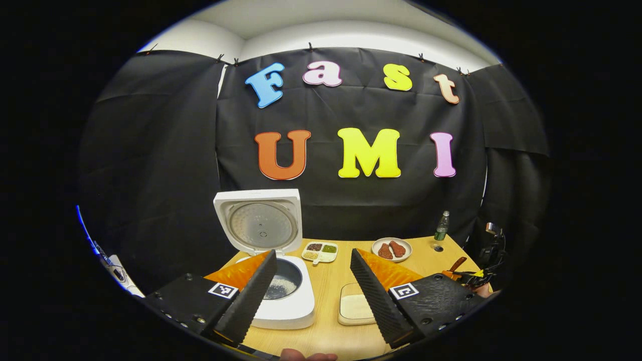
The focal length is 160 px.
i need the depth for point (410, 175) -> About 77.9 centimetres.
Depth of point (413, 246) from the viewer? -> Somewhere near 63.2 centimetres.
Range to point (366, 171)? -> Estimated at 81.6 centimetres.
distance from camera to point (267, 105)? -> The depth is 78.0 centimetres.
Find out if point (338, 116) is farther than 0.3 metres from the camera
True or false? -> True
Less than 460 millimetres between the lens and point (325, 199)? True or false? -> False
